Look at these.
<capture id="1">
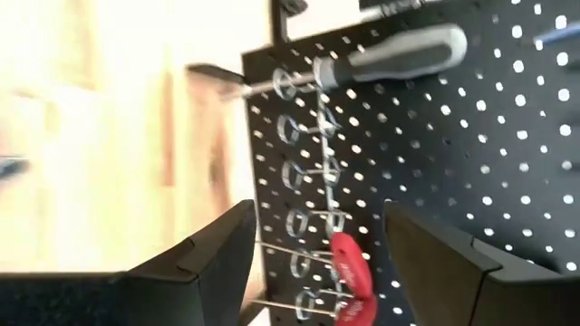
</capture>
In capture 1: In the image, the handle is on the right.
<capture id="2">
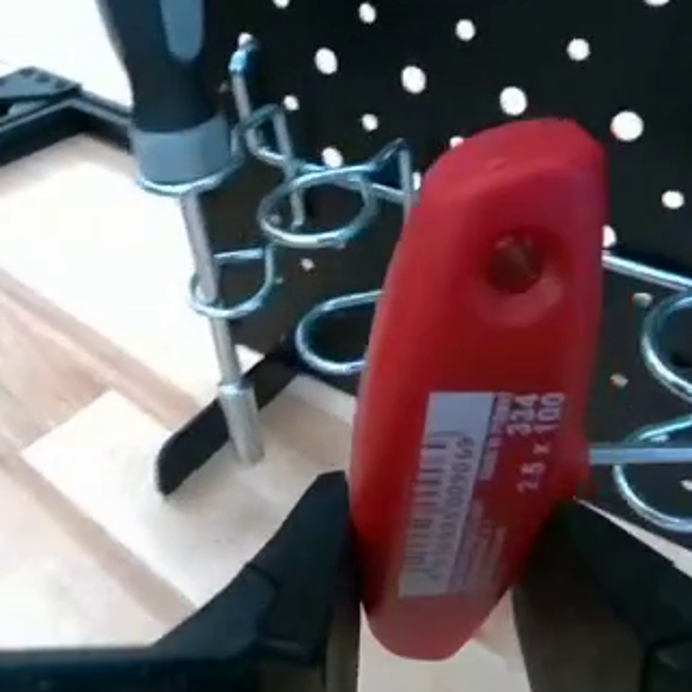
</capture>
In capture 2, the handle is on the left.
